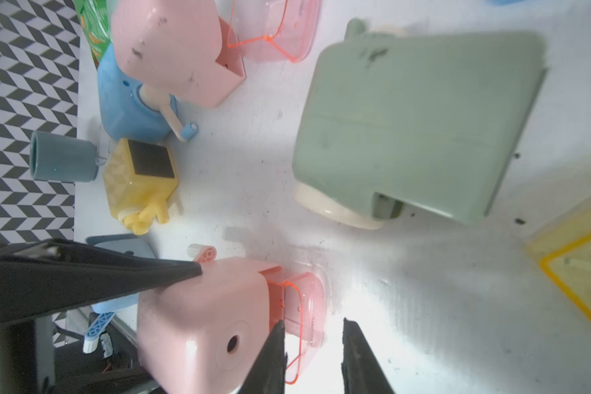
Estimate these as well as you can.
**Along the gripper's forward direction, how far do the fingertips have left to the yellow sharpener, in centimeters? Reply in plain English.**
13.7 centimetres in the pointing direction.

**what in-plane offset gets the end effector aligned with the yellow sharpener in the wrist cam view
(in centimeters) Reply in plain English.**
Just 15.8 centimetres left and 0.6 centimetres up.

